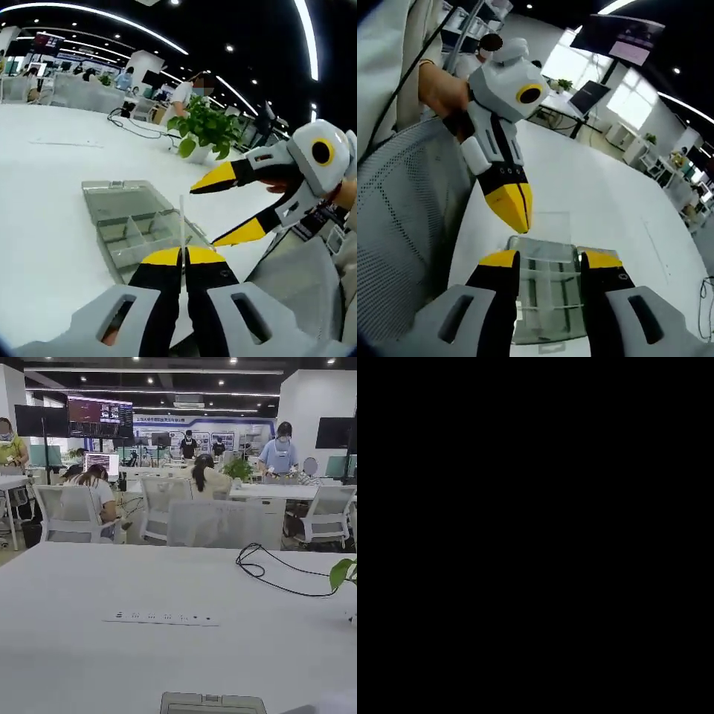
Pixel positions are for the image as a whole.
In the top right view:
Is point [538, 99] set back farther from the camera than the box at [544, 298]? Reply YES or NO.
NO.

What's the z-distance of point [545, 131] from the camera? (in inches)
It's about 28.6in away.

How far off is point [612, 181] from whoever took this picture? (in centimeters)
The camera is 61.1cm from point [612, 181].

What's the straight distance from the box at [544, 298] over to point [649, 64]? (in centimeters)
Roughly 525.3cm.

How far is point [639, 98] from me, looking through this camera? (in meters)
3.760m.

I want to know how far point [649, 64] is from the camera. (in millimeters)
Depth: 2673mm.

